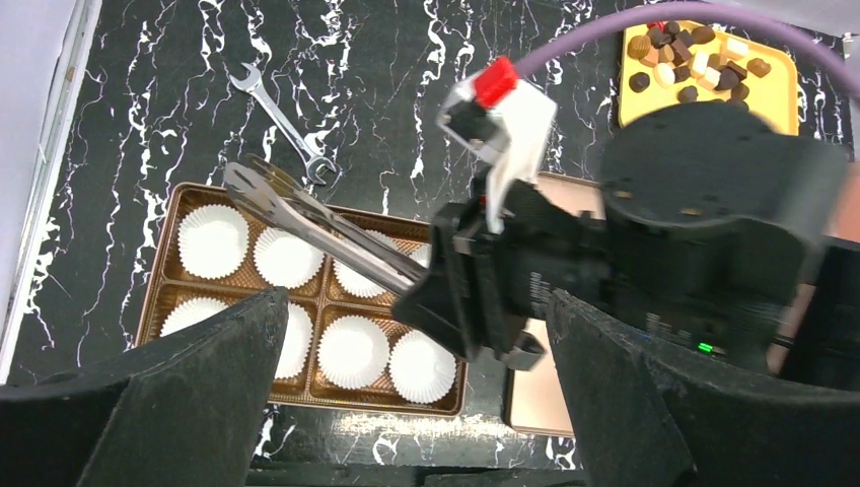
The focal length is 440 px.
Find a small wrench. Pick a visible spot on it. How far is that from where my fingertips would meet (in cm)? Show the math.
Where the fingertips would meet: pixel (415, 300), depth ≈ 14.9 cm
Small wrench: pixel (317, 162), depth ≈ 51.7 cm
Forward = object depth - fingertip depth = 51.7 - 14.9 = 36.8 cm
Right of the fingertips ≈ -12.0 cm
Down from the fingertips ≈ -11.8 cm
Total distance = √(forward² + right² + down²) = √(36.8² + (-12.0)² + (-11.8)²) = 40.5 cm
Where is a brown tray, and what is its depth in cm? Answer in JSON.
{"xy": [320, 296], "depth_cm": 45.3}
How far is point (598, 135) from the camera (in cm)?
60.8
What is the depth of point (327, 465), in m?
0.47
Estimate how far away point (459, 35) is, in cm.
58.7
